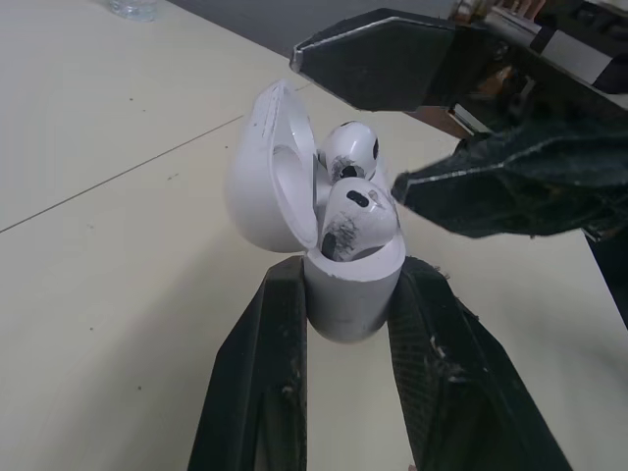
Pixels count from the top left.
What is the position of the earbud expressed in the camera frame? Axes: x forward, y left, z up. Answer in mm. Answer: (71, -8, 2)
Assuming the axes x forward, y left, z up, what is the location of the lid in mm relative to the camera? Answer: (65, 8, 8)
